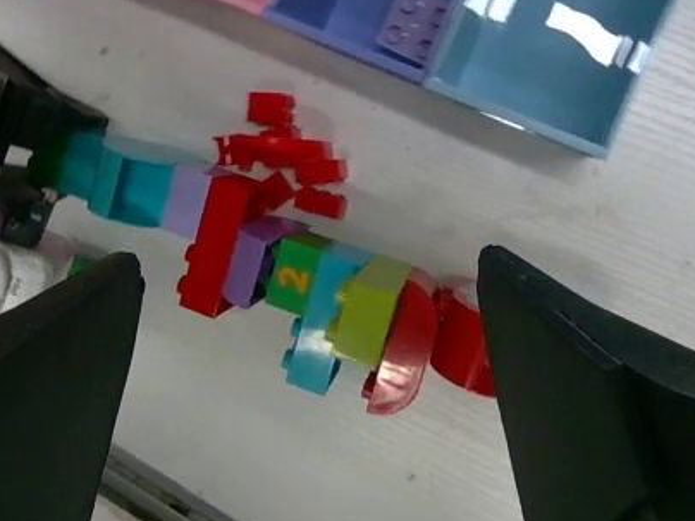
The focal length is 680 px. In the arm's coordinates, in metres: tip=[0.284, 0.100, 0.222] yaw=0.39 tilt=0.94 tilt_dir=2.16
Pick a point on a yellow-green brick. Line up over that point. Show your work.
Yellow-green brick: pixel (372, 293)
Spot straight below the gripper: (429, 227)
Gap right in the image ~ -0.013 m
Gap up in the image ~ -0.024 m
Image right, in the arm's axes = (cos(yaw), sin(yaw)) = (cos(0.39), sin(0.39)) = (0.925, 0.380)
Image up, in the arm's axes = (-sin(yaw), cos(yaw)) = (-0.380, 0.925)
Move = gap right * image right + gap up * image up = -0.013 * (0.925, 0.380) + (-0.024) * (-0.380, 0.925) = (-0.003, -0.027) m
Goal = tip + move = (0.284, 0.100) + (-0.003, -0.027) = (0.281, 0.073) m
Length of the move = sqrt((-0.003)**2 + (-0.027)**2) = 0.027 m
Lined up before moving (within 0.02 m)? 0.027 >= 0.02, so no
